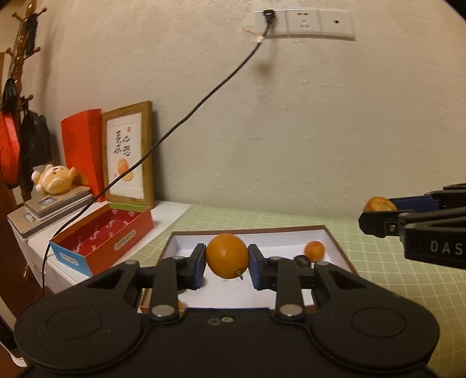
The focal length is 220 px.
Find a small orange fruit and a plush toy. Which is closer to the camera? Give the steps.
Small orange fruit: at (227, 255), depth ≈ 13.7 cm
Plush toy: at (55, 180), depth ≈ 63.9 cm
Comparison: 13.7 < 63.9
Closer: small orange fruit
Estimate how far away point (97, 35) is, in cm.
60.8
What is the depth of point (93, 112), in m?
0.66
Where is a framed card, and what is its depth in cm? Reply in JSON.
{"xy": [127, 128], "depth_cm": 65.2}
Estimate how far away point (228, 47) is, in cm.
49.5
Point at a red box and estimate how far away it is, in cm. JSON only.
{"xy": [81, 130], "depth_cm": 67.1}
